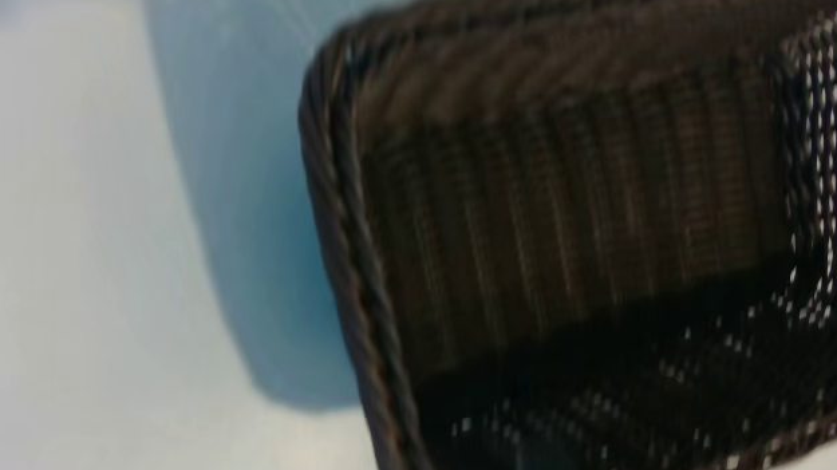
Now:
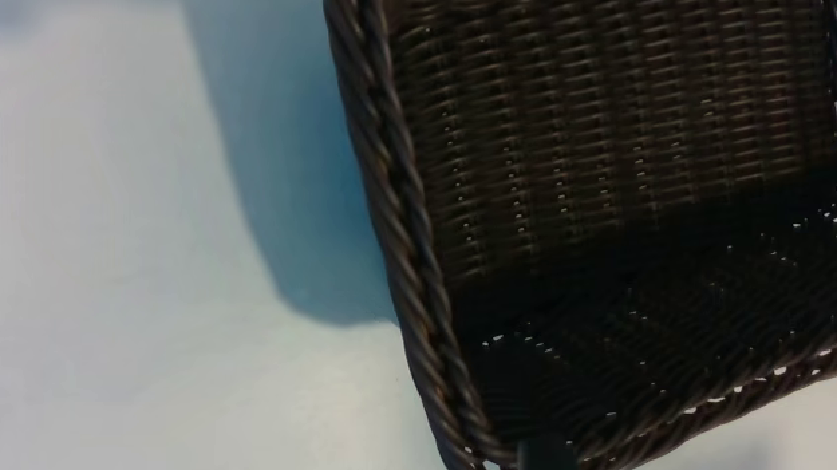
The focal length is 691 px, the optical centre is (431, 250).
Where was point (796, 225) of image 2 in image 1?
[751, 314]
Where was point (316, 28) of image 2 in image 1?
[298, 143]
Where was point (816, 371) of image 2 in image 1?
[767, 461]
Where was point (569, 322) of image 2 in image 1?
[536, 411]
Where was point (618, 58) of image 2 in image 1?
[579, 164]
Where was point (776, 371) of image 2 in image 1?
[729, 461]
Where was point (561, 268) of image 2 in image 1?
[529, 359]
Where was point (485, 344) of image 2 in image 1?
[454, 433]
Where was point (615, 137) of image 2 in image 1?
[578, 235]
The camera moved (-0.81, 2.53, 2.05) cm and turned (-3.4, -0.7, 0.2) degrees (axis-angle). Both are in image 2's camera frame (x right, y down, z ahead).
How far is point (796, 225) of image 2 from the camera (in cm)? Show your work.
In image 1: (751, 314)
Lens distortion: small
With the camera's turn undone = (751, 314) rotated by (3.4, 0.7, -0.2) degrees = (760, 272)
Disparity in y = 272 - 225 = 47 px
Pixels from centre = 272 - 250 = 22 px
Depth = (focal length * move down - pixels from centre * move ahead) / disparity = (691 * 2.53 - 22 * 2.05) / 47 = (1748.23 - 45.1) / 47 = 1703.13 / 47 = 36.2 cm
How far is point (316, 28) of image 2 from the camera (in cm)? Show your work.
In image 1: (298, 143)
Lens distortion: small
With the camera's turn undone = (298, 143) rotated by (3.4, 0.7, -0.2) degrees = (305, 101)
Disparity in y = 101 - 28 = 73 px
Pixels from centre = 101 - 250 = -149 px
Depth = (focal length * move down - pixels from centre * move ahead) / disparity = (691 * 2.53 - (-149) * 2.05) / 73 = (1748.23 - (-305.45)) / 73 = 2053.68 / 73 = 28.1 cm
